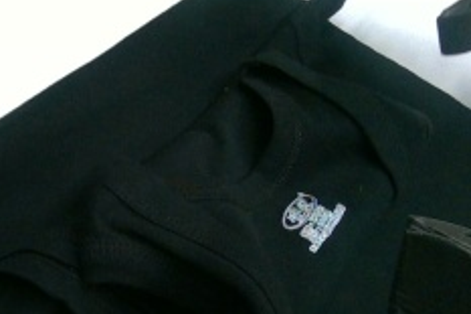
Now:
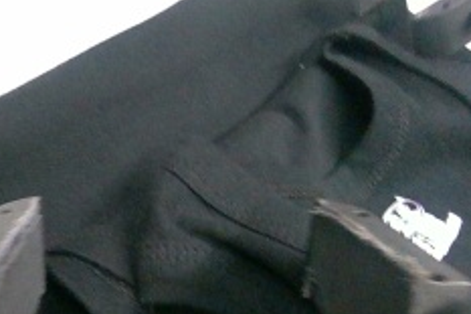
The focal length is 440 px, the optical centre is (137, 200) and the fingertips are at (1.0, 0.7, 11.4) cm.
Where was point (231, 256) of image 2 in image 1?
[147, 247]
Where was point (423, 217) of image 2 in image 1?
[316, 208]
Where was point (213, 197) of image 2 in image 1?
[136, 204]
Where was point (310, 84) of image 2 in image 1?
[229, 105]
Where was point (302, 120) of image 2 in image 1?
[220, 136]
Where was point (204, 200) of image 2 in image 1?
[129, 206]
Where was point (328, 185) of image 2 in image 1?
[240, 187]
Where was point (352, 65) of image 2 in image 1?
[261, 88]
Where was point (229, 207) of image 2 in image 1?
[147, 211]
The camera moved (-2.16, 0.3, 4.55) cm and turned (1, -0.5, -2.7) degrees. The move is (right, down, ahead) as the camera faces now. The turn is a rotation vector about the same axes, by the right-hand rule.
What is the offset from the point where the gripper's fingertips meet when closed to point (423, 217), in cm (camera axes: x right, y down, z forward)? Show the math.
Same point in image 1: (316, 208)
Lens distortion: small
With the camera's turn undone = (316, 208) rotated by (-1, 0.5, 2.7) degrees = (320, 224)
Parallax in x = 320 - 423 = -103 px
Pixels from centre = 320 - 137 = 183 px
Depth = (focal length * move right - pixels from centre * move ahead) / parallax = (440 * (-2.16) - 183 * 4.55) / (-103) = (-950.4 - 832.65) / (-103) = -1783.05 / (-103) = 17.3 cm
Right of the camera = (x - centre x) * depth / focal length = (423 - 137) * 17.3 / 440 = 11.2 cm
Down from the camera = (y - centre y) * depth / focal length = (217 - 200) * 17.3 / 440 = 0.7 cm
From the fingertips = (right, down, depth) - fingertips = (11.2, 0.7, 17.3) - (1.0, 0.7, 11.4) = (10.2, 0.0, 5.9) cm
Between the fingers? no
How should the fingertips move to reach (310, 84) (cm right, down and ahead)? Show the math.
Same point in image 1: (229, 105)
Lens distortion: small
With the camera's turn undone = (229, 105) rotated by (-1, 0.5, 2.7) degrees = (237, 117)
Parallax in x = 237 - 310 = -73 px
Pixels from centre = 237 - 137 = 100 px
Depth = (focal length * move right - pixels from centre * move ahead) / parallax = (440 * (-2.16) - 100 * 4.55) / (-73) = (-950.4 - 455) / (-73) = -1405.4 / (-73) = 19.3 cm
Right of the camera = (x - centre x) * depth / focal length = (310 - 137) * 19.3 / 440 = 7.6 cm
Down from the camera = (y - centre y) * depth / focal length = (84 - 200) * 19.3 / 440 = -5.1 cm
From the fingertips = (right, down, depth) - fingertips = (7.6, -5.1, 19.3) - (1.0, 0.7, 11.4) = (6.6, -5.8, 7.9) cm
Between the fingers? no
